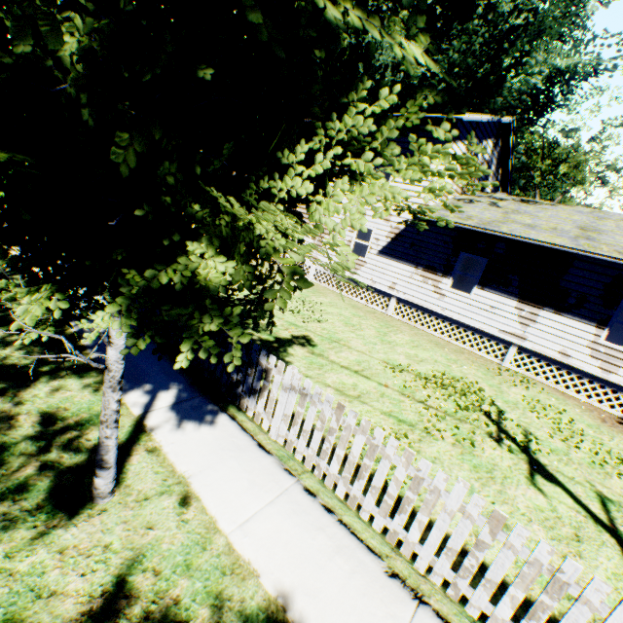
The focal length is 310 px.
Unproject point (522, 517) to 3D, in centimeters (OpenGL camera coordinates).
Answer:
(324, -317, -479)

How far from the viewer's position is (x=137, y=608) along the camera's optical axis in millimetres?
2564

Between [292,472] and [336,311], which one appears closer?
[292,472]

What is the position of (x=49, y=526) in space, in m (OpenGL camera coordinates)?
(-2.49, -2.03, -2.95)

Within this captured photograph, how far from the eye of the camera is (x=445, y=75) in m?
1.73

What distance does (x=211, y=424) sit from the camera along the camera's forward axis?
477 centimetres

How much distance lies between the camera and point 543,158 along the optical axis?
123 ft

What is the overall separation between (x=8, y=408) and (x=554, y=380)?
1424 cm

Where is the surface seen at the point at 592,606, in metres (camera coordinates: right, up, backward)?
(2.35, -2.47, -2.61)

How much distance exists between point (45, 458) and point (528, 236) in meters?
12.7

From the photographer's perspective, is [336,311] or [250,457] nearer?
[250,457]

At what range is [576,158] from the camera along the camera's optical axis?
34.8 m

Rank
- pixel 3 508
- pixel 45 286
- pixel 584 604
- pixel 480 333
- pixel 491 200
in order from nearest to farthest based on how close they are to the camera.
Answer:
1. pixel 45 286
2. pixel 584 604
3. pixel 3 508
4. pixel 480 333
5. pixel 491 200

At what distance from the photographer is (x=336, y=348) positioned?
9133 millimetres

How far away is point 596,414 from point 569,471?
16.2 ft

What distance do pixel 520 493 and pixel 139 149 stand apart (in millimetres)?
6974

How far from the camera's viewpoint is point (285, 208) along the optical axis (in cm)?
200

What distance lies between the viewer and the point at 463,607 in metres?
3.34

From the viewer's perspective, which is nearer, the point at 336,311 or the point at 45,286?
the point at 45,286

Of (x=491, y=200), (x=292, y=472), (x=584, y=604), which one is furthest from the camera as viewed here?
(x=491, y=200)

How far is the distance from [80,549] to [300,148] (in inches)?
151

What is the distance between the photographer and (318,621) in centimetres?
281

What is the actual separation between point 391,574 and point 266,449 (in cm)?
213
